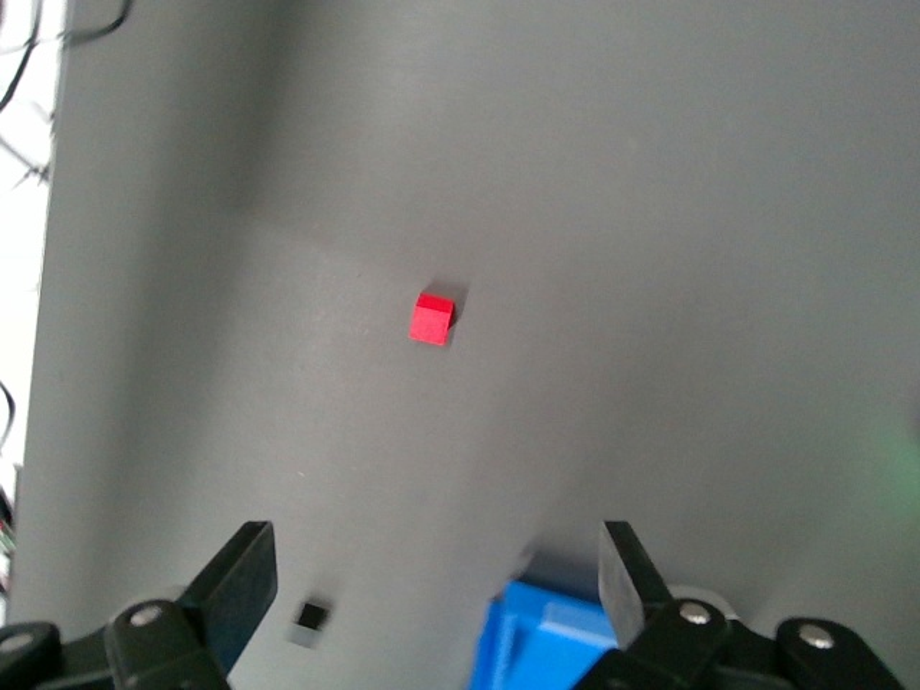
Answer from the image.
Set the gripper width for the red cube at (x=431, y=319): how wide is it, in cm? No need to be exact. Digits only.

4

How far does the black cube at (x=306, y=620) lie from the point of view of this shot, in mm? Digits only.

714

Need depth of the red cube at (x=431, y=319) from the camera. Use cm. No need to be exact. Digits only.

54

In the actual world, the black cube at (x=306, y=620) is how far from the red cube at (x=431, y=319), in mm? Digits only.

451

